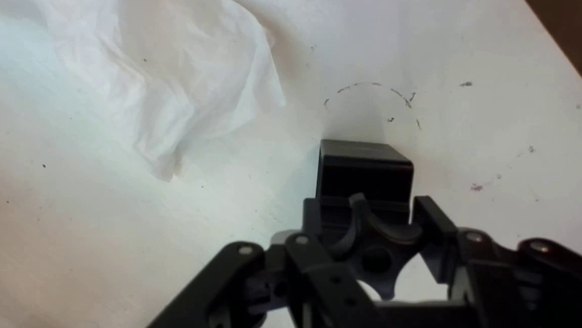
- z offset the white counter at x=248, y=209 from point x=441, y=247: 12.7 centimeters
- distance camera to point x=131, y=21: 19.4 centimeters
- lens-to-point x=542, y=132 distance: 24.7 centimeters
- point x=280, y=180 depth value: 25.6 centimeters
